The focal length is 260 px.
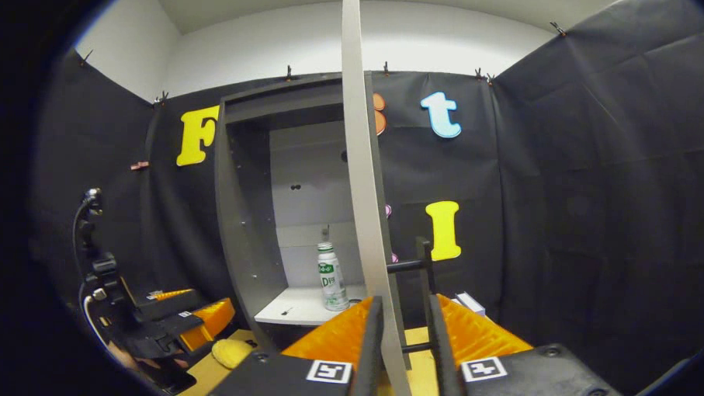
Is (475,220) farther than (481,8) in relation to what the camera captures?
No

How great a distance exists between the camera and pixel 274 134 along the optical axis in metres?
0.735

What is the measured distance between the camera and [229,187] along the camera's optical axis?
516 mm

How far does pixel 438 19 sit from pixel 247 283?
2026 millimetres

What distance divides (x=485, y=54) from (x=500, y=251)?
1438 mm

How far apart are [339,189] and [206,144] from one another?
682 millimetres

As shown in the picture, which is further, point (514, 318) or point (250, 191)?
point (514, 318)

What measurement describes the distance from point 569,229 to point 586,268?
0.556 feet

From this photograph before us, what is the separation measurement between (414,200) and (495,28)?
1760 millimetres

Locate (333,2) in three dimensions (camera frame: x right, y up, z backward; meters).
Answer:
(-0.227, 1.503, -1.219)

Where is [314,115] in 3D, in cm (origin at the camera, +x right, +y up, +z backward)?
(-8.8, 20.4, -52.1)

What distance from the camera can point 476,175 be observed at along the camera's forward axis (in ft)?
3.292

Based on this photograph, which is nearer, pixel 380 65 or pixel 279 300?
pixel 279 300

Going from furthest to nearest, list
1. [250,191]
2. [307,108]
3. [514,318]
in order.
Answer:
1. [514,318]
2. [250,191]
3. [307,108]

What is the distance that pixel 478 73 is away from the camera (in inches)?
40.46

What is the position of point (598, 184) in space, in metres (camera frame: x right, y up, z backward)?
(0.703, 0.032, -0.457)

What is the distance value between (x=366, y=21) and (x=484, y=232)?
161.6cm

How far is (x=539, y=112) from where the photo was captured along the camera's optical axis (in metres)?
0.680

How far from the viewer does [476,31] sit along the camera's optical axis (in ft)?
4.182

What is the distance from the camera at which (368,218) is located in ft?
0.439

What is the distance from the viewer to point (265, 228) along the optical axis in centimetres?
66.6

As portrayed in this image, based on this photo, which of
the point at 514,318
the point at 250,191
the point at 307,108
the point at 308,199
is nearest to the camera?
the point at 307,108

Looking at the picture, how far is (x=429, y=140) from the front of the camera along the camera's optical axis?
1.020 meters
